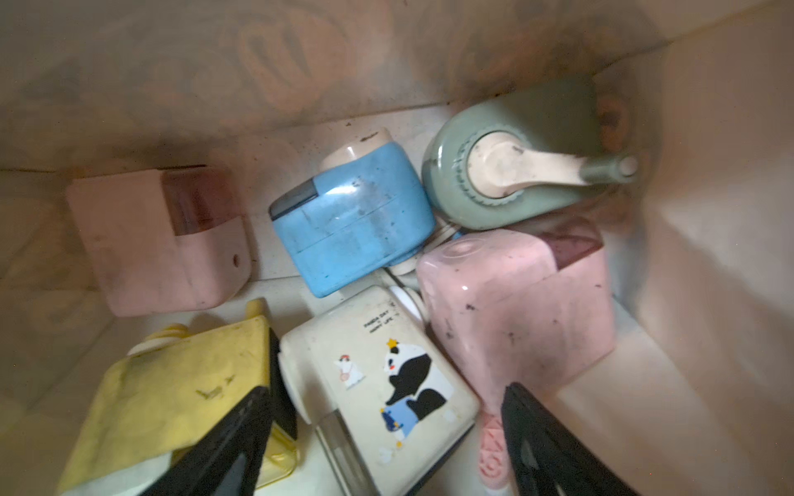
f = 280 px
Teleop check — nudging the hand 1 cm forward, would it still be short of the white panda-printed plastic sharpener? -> yes
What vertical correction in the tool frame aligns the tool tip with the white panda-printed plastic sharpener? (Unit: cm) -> 3.3 cm down
